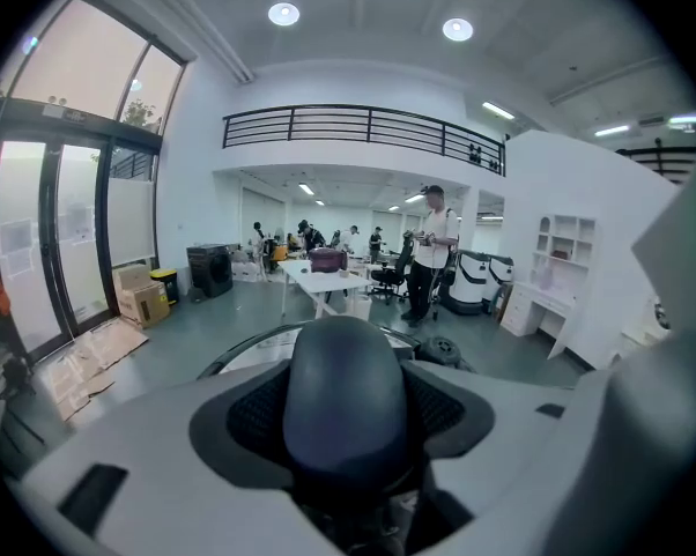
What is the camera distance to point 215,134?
94.71 inches

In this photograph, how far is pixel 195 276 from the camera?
2.27 metres

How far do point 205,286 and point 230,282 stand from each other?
0.55 metres

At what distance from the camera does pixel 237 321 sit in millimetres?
1952

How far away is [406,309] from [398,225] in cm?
423.4

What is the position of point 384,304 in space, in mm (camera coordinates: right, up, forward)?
(617, -452, 2900)

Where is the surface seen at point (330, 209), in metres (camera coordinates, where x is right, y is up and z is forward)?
(-0.651, 2.496, 6.094)

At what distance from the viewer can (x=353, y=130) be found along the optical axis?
2.70 meters

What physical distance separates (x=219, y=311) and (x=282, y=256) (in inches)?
133.28

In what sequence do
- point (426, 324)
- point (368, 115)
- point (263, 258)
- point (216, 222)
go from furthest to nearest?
point (263, 258) > point (216, 222) > point (368, 115) > point (426, 324)

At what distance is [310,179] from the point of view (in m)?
4.41

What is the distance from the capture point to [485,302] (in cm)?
275.5

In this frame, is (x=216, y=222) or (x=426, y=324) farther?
(x=216, y=222)

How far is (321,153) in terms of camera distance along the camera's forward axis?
107.58 inches

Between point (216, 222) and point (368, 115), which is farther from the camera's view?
point (216, 222)

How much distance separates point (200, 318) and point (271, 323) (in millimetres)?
996

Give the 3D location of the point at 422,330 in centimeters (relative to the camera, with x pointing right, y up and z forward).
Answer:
(98.8, -69.1, 216.3)

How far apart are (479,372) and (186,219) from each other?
188.06 inches

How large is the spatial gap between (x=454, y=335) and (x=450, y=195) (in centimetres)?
419.8

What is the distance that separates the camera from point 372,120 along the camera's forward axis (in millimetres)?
2642

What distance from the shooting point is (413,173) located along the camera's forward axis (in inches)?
112.11

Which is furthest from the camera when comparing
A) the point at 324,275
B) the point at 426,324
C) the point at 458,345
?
the point at 426,324
